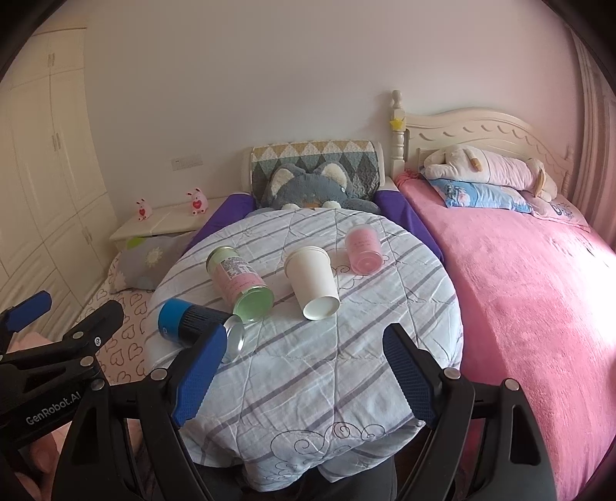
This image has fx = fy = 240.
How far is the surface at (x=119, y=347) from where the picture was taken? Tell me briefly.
The surface at (x=119, y=347) sits about 78.3 cm away.

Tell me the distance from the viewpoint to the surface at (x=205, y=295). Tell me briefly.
It's about 39.0 cm away.

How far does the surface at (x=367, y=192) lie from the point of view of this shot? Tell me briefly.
Roughly 112.2 cm.

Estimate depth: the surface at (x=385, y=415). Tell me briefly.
I'd estimate 21.0 cm.

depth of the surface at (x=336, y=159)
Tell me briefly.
Looks like 111.5 cm.

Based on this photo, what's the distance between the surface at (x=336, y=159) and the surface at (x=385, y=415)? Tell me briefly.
Just about 114.3 cm.

